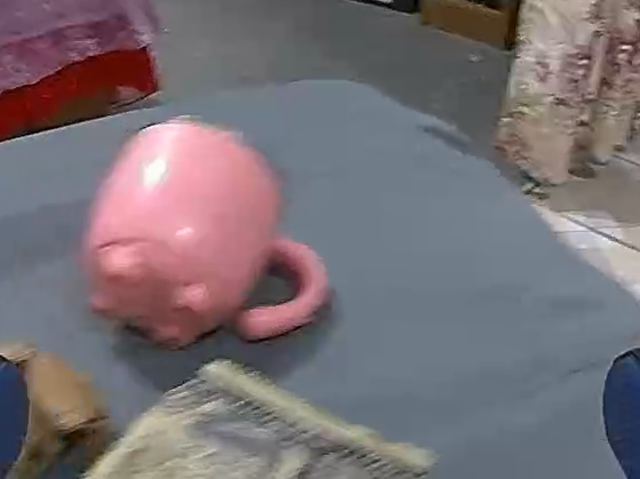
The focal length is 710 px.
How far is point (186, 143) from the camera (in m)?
0.286
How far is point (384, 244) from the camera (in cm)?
34.8
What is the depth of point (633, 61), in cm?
124.4
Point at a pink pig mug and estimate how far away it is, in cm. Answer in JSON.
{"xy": [181, 238], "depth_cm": 26.3}
